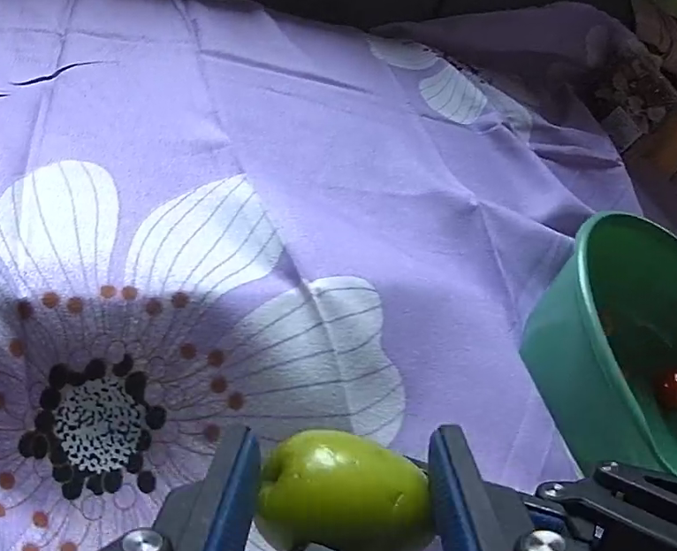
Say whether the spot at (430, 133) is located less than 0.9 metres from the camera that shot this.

yes

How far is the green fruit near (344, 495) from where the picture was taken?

approx. 0.104 metres

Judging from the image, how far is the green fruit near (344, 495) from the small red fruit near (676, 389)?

approx. 0.293 metres

